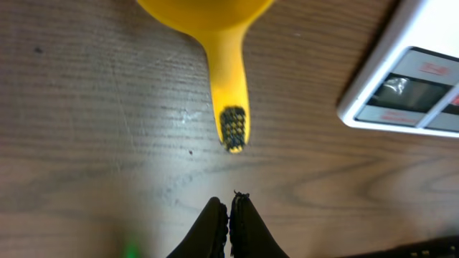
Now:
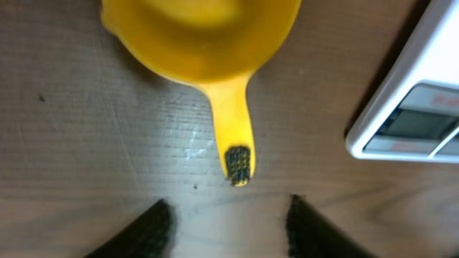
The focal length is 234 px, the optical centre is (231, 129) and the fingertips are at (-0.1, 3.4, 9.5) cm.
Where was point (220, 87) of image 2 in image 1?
[216, 38]
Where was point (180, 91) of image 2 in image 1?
[177, 48]
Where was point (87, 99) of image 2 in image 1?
[84, 53]
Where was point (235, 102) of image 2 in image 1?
[231, 56]
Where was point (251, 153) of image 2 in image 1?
[245, 115]
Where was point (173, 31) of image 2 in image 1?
out of view
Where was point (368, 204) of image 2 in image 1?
[359, 179]
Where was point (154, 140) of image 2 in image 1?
[151, 101]
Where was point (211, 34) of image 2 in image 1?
out of view
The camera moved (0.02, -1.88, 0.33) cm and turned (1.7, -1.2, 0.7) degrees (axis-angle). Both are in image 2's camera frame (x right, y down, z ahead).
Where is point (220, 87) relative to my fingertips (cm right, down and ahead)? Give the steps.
Same point in image 1: (216, 38)
Lens distortion: small
Without the rotation = (216, 38) rotated by (-1.7, 1.2, -0.7) degrees = (220, 46)
Shift in y = 46 - 87 = -41 px
Pixels from centre = 46 - 129 = -83 px
Depth = (focal length * move down - pixels from centre * move ahead) / shift = (234 * (-1.88) - (-83) * 0.33) / (-41) = (-439.92 - (-27.39)) / (-41) = -412.53 / (-41) = 10.1 cm
Right of the camera = (x - centre x) * depth / focal length = (220 - 231) * 10.1 / 234 = -0.5 cm
Down from the camera = (y - centre y) * depth / focal length = (87 - 129) * 10.1 / 234 = -1.8 cm
Offset = (right, down, depth) - fingertips = (-0.5, -1.8, 10.1) - (-0.1, 3.4, 9.5) = (-0.4, -5.2, 0.6) cm
Between the fingers? no
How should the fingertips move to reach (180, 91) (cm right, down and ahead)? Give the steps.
Same point in image 1: (177, 48)
Lens distortion: small
Without the rotation = (177, 48) rotated by (-1.7, 1.2, -0.7) degrees = (182, 57)
Shift in y = 57 - 91 = -34 px
Pixels from centre = 57 - 129 = -72 px
Depth = (focal length * move down - pixels from centre * move ahead) / shift = (234 * (-1.88) - (-72) * 0.33) / (-34) = (-439.92 - (-23.76)) / (-34) = -416.16 / (-34) = 12.2 cm
Right of the camera = (x - centre x) * depth / focal length = (180 - 231) * 12.2 / 234 = -2.7 cm
Down from the camera = (y - centre y) * depth / focal length = (91 - 129) * 12.2 / 234 = -2.0 cm
Offset = (right, down, depth) - fingertips = (-2.7, -2.0, 12.2) - (-0.1, 3.4, 9.5) = (-2.6, -5.4, 2.7) cm
Between the fingers? no
